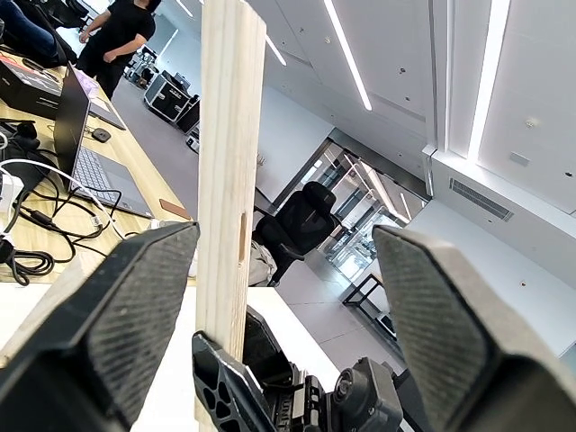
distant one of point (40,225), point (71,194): point (71,194)
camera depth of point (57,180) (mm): 691
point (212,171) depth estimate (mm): 122
